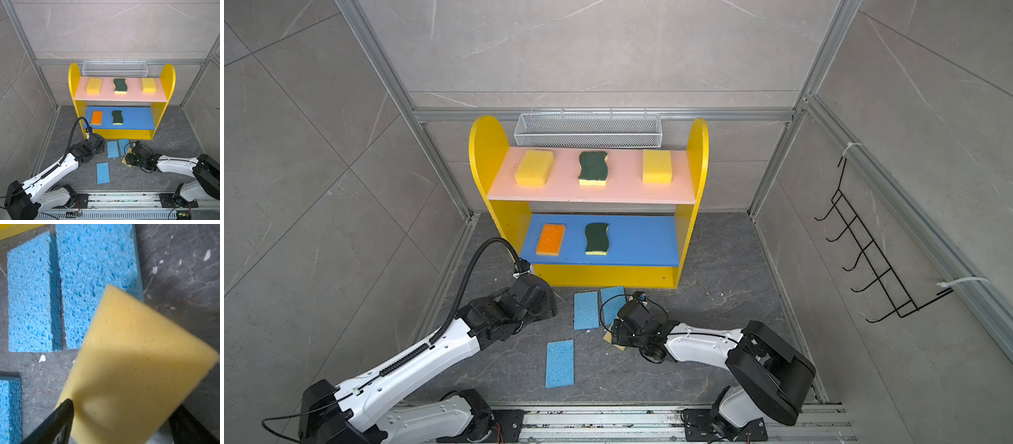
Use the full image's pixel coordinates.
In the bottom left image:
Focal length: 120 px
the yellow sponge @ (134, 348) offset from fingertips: Right 0.8 cm, up 4.8 cm and back 0.1 cm
